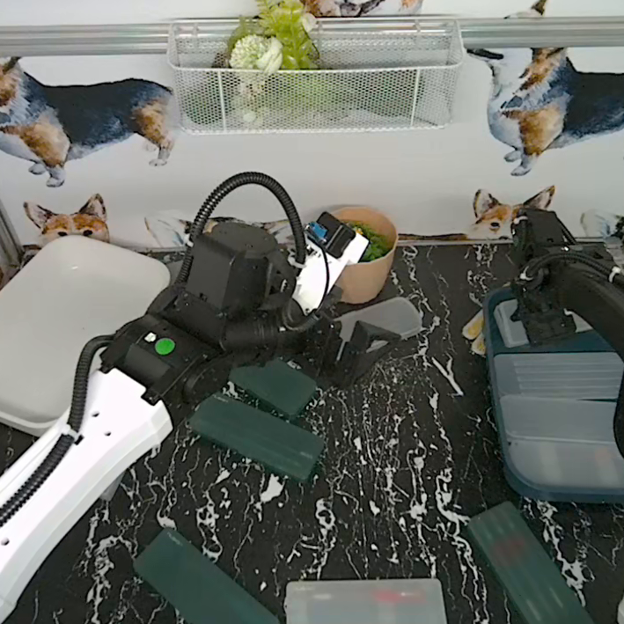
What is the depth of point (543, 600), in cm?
82.8
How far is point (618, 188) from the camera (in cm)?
120.2
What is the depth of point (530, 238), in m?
0.862
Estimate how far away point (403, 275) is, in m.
1.201
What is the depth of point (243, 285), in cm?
53.9
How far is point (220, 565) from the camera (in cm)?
86.2
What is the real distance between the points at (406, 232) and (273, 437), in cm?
51.9
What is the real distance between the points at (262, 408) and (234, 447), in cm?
7.8
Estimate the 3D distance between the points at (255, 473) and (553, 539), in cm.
41.8
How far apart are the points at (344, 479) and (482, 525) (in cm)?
19.8
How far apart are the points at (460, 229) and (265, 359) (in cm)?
79.0
